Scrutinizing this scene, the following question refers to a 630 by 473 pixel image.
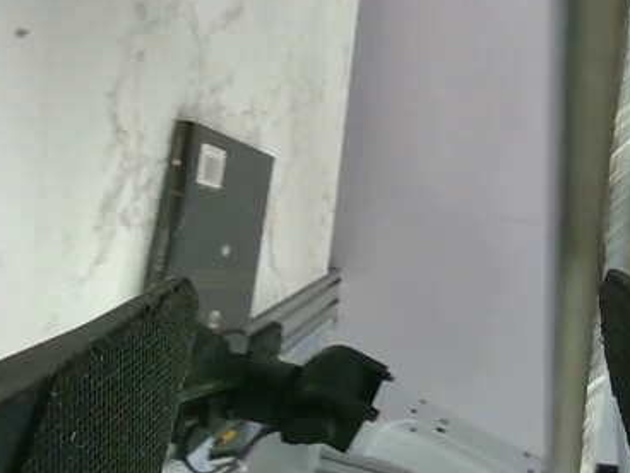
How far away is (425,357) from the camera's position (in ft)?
3.073

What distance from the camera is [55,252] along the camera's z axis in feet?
1.435

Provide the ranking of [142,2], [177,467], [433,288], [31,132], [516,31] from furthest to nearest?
[433,288] → [516,31] → [177,467] → [142,2] → [31,132]

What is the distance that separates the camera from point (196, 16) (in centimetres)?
52.4

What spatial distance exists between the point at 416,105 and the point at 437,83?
40 millimetres

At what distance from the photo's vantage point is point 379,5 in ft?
2.848

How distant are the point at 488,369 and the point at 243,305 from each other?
1.368 feet

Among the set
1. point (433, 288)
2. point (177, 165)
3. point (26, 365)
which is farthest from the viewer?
point (433, 288)

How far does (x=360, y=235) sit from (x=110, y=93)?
53.3 cm

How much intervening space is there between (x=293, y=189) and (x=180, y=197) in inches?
10.08

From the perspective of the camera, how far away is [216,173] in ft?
1.825

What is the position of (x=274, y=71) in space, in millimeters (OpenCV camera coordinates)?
(-39, -163, 663)

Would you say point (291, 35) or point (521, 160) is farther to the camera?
point (521, 160)

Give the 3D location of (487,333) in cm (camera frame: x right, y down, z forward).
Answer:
(23.2, 13.1, 89.6)

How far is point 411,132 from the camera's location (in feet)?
2.901

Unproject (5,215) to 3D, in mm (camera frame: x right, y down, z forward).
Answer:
(-171, -13, 396)

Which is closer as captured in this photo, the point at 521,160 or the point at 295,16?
the point at 295,16

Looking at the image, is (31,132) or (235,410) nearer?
(31,132)

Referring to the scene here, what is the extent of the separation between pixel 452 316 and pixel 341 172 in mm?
250

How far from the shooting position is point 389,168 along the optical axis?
0.905 m

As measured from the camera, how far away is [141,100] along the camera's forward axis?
48.2 centimetres

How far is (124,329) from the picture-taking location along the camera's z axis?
11.6 cm

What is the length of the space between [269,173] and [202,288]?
14.6 centimetres
